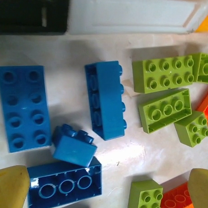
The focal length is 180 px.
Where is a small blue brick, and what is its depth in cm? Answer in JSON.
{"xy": [73, 145], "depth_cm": 13.9}
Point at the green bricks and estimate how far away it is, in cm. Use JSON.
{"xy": [162, 77], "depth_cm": 17.7}
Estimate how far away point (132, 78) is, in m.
0.19
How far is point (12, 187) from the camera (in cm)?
7.9
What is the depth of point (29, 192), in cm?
14.3
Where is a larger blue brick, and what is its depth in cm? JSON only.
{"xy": [64, 184], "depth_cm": 15.7}
